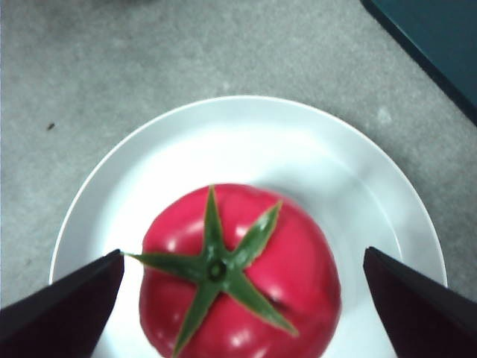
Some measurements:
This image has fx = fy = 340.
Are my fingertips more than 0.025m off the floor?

Yes.

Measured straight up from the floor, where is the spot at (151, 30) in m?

Around 0.000m.

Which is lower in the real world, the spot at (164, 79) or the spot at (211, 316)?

The spot at (164, 79).

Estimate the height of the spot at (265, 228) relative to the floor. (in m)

Around 0.068m.

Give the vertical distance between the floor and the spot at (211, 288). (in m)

Around 0.070m.

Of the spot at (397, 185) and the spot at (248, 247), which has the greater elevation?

The spot at (248, 247).

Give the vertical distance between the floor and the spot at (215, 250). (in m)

Around 0.068m.

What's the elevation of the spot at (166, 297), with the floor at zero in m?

Around 0.068m.

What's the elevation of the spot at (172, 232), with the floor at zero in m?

Around 0.060m.

